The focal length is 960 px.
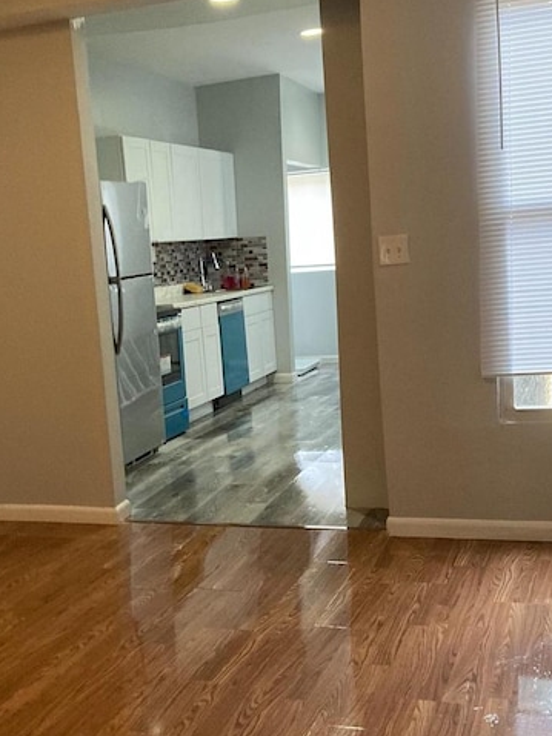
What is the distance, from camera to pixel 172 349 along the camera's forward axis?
248 inches

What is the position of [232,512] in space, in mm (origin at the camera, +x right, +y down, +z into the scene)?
(-205, 684, 4524)

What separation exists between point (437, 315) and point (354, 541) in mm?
981

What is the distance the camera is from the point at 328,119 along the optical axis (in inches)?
163

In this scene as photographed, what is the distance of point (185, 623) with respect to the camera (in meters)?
3.24

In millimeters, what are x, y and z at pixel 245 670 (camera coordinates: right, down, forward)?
(-92, 906, 2849)

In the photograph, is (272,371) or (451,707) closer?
(451,707)

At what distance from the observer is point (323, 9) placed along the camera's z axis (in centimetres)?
414

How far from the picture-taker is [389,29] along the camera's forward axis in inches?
149

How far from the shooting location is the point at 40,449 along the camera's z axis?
4.55 meters

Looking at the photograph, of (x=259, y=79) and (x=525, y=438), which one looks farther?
(x=259, y=79)

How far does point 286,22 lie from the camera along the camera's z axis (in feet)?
20.1

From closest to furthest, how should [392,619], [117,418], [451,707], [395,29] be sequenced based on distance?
[451,707], [392,619], [395,29], [117,418]

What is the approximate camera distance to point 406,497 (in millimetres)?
4023

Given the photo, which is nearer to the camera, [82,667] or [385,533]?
[82,667]

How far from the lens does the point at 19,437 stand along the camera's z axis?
4562mm

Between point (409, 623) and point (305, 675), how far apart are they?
1.63 feet

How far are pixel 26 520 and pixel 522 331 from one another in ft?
8.10

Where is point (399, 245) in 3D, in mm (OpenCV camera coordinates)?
(484, -486, 3889)

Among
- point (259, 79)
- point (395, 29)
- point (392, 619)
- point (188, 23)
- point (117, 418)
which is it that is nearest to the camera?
point (392, 619)

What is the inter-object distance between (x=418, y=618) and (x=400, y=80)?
2029mm

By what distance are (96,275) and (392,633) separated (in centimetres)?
217

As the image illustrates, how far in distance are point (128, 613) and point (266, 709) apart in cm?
90
